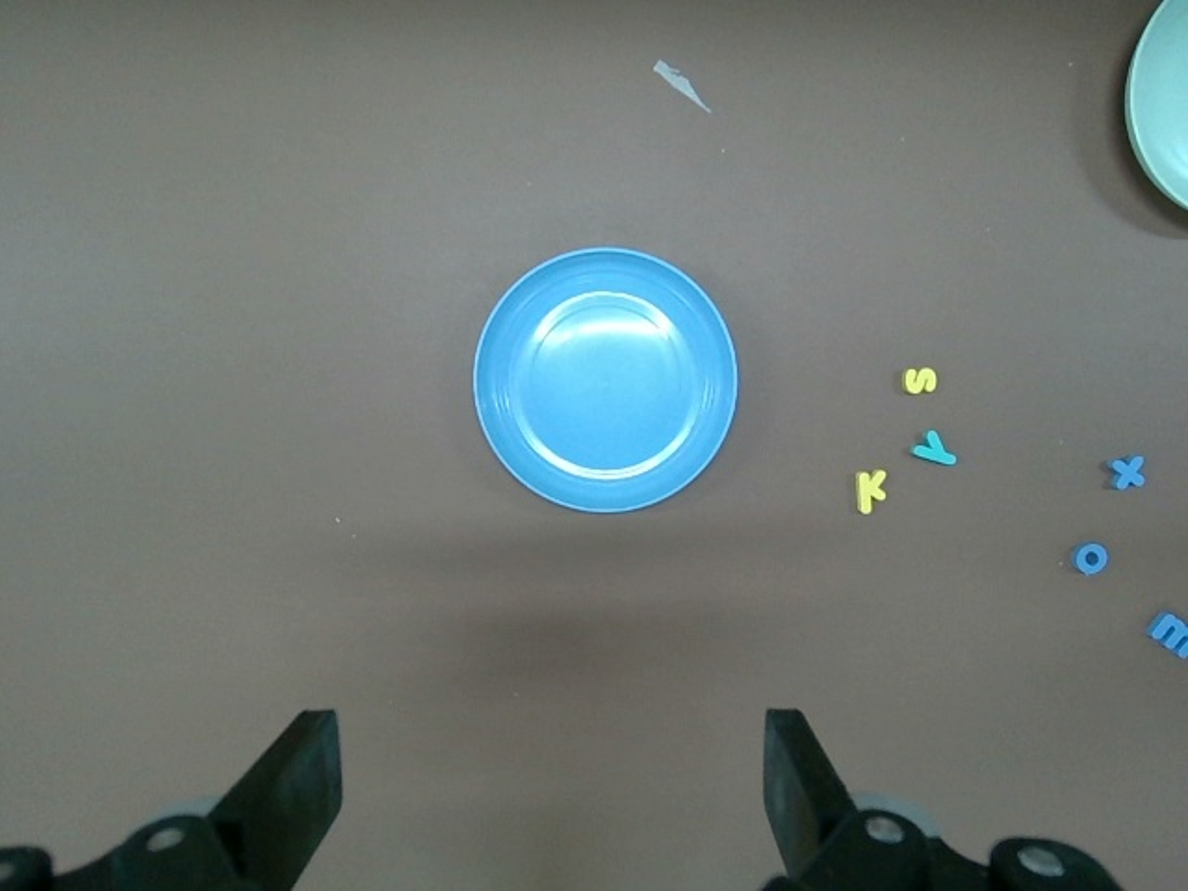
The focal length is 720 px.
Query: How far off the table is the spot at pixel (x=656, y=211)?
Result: Its height is 0.0cm.
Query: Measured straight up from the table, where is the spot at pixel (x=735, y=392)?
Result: Its height is 2.5cm.
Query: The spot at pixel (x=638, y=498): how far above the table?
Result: Its height is 1.9cm.
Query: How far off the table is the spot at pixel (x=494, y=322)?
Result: Its height is 2.2cm.
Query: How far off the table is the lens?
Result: It's 56.6cm up.
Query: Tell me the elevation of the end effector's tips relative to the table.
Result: The drop is 40.9cm.
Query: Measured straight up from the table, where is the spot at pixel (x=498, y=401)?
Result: Its height is 1.7cm.
